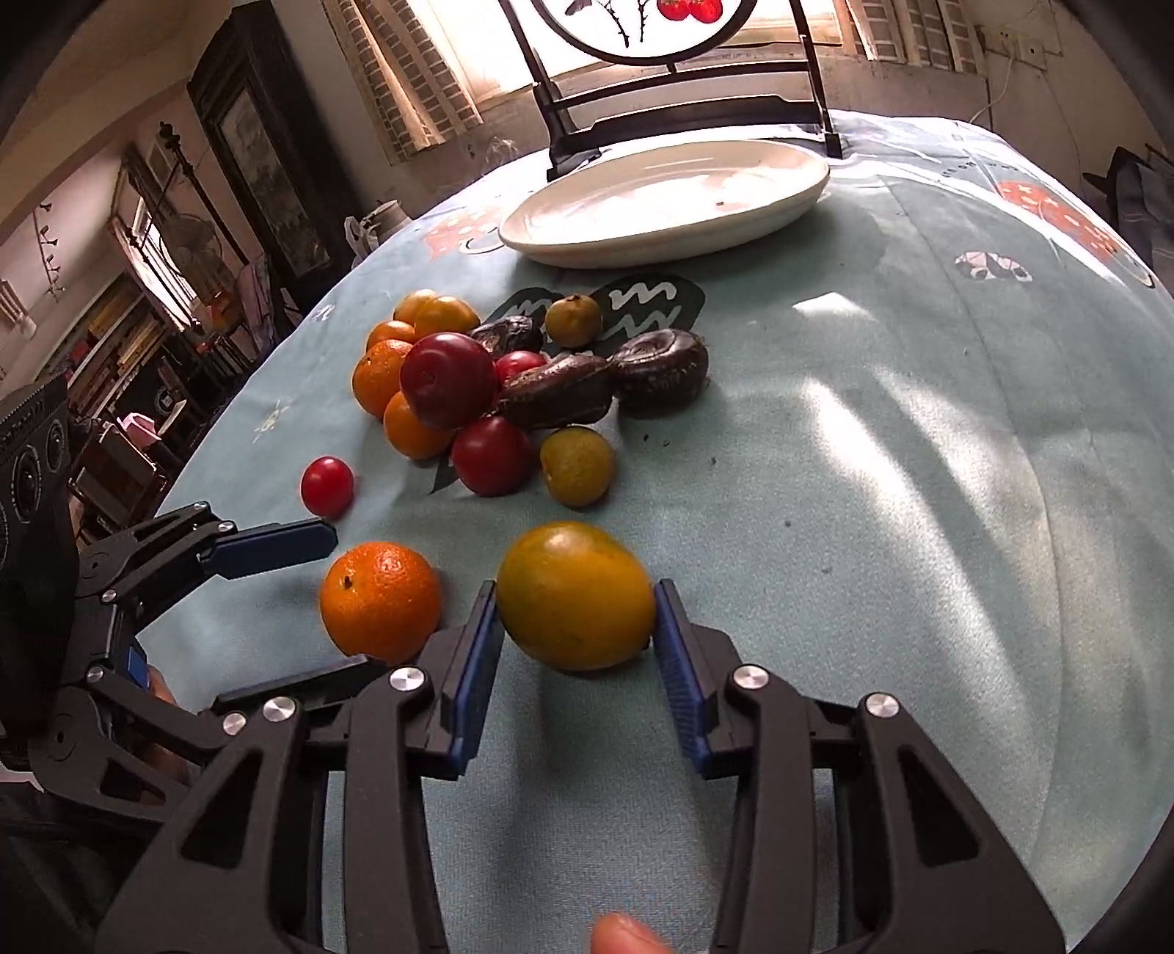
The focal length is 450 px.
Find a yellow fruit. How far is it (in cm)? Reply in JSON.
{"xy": [577, 604], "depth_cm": 9.9}
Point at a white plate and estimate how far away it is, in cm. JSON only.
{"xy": [682, 200], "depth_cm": 30.1}
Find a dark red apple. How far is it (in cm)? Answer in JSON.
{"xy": [446, 372], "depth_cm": 15.9}
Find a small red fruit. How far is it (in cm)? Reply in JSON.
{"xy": [328, 481], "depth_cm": 19.9}
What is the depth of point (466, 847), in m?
0.091
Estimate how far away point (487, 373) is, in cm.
16.7
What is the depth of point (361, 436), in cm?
24.9
